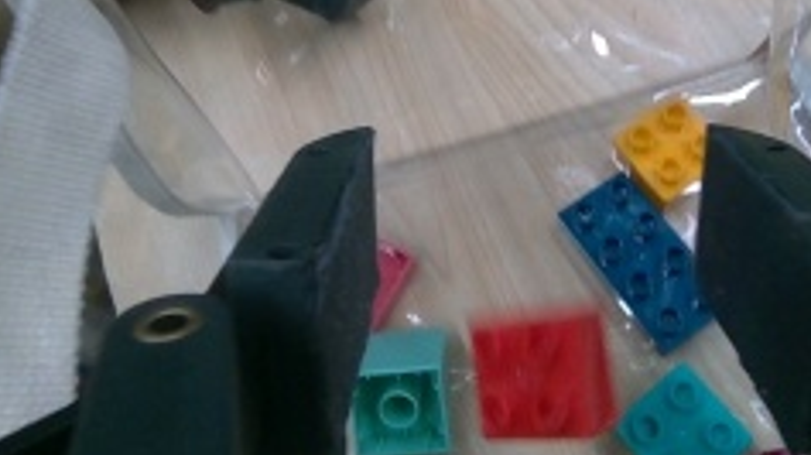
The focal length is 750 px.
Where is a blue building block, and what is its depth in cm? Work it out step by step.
Pixel: (634, 248)
Edge pixels: (591, 192), (698, 330)
Size in pixels = √((698 - 591)² + (330 - 192)²) = 175 px
Actual size ≈ 6.2 cm
Depth = focal length · actual size / size in pixels = 750 · 6.2 / 175 = 26.6 cm
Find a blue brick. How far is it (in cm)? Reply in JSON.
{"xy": [402, 422], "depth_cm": 24.3}
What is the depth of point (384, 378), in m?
0.24
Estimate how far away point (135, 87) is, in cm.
17.1
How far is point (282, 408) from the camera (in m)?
0.08
